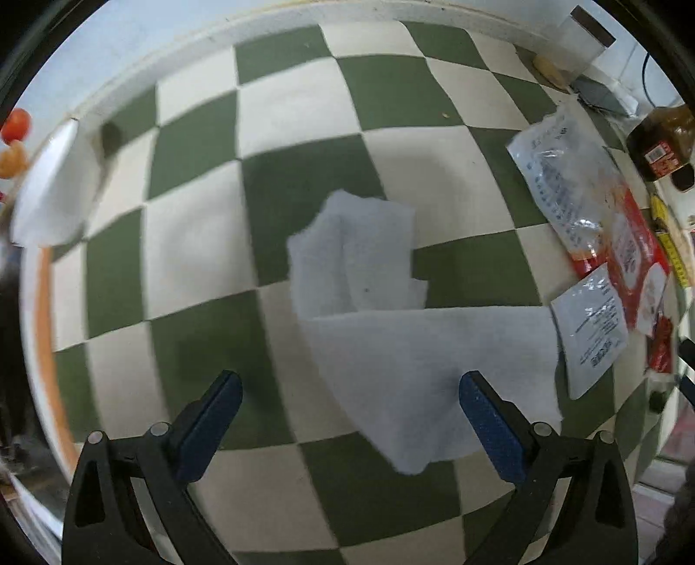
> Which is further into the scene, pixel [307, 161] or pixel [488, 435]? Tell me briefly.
Of the pair pixel [307, 161] and pixel [488, 435], the one farther out is pixel [307, 161].
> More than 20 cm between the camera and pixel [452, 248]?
No
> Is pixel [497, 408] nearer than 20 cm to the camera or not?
Yes
